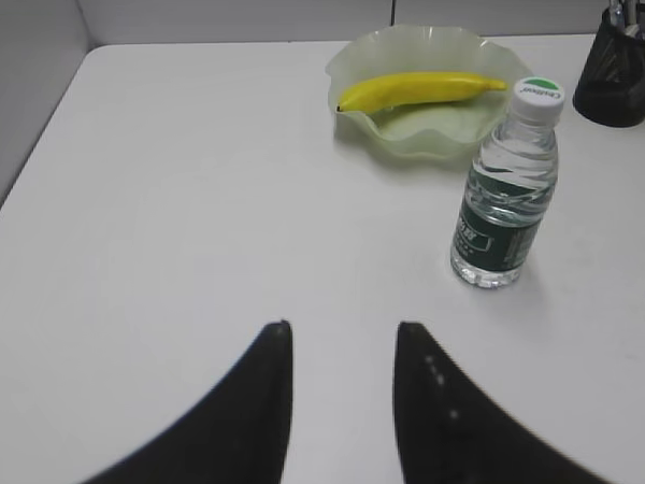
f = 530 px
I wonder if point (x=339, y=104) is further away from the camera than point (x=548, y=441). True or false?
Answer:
true
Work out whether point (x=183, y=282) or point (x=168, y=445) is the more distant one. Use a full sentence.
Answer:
Measured from the camera, the farther of point (x=183, y=282) and point (x=168, y=445) is point (x=183, y=282).
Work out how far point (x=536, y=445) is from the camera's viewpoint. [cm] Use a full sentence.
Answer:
In this image, the depth of point (x=536, y=445) is roughly 7.4 cm.
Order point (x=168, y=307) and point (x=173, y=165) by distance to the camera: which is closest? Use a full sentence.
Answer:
In the depth comparison of point (x=168, y=307) and point (x=173, y=165), the closer one is point (x=168, y=307).
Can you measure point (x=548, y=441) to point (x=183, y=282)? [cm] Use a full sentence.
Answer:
The direct distance between point (x=548, y=441) and point (x=183, y=282) works out to 29.2 cm.
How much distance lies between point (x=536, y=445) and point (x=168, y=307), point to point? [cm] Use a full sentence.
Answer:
The distance of point (x=536, y=445) from point (x=168, y=307) is about 38.1 cm.
